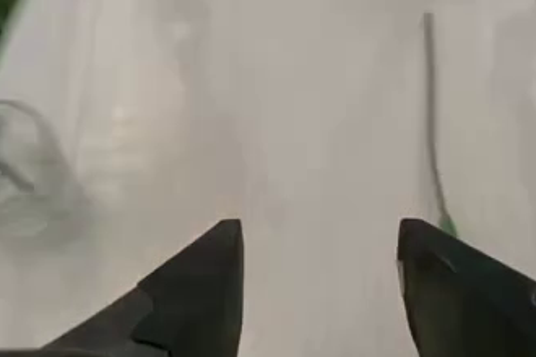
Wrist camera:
Operator: Quick one: lateral offset from the jaws to the vase @ (20, 213)?
Robot: left 18.4 cm
Operator: How far away along the pointing direction is the vase @ (20, 213) from the gripper fingertips?
Robot: 22.7 cm
